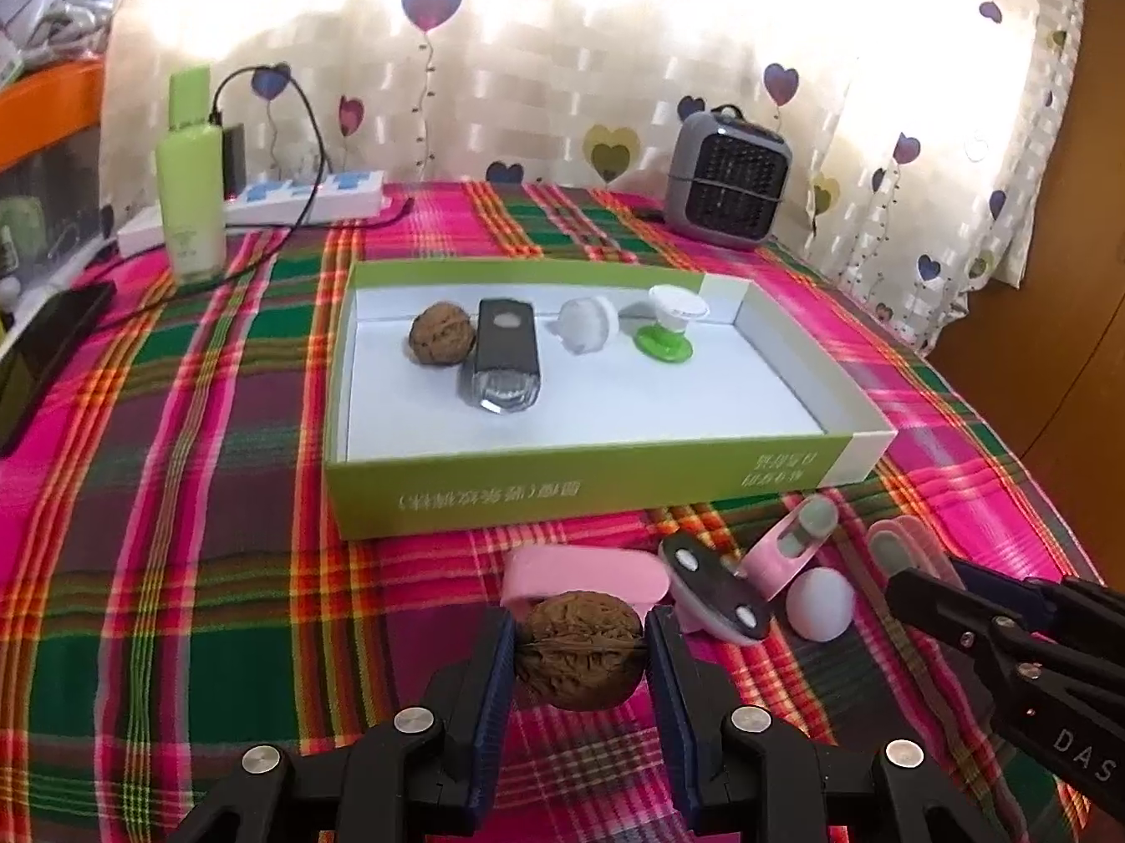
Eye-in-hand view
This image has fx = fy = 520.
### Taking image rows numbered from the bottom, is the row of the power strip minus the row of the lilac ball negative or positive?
positive

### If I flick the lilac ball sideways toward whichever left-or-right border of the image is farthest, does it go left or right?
left

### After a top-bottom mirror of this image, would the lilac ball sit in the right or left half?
right

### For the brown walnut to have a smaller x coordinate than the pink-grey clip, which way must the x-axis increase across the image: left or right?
right

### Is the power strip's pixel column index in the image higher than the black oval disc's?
no

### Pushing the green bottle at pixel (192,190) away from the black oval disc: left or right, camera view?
left

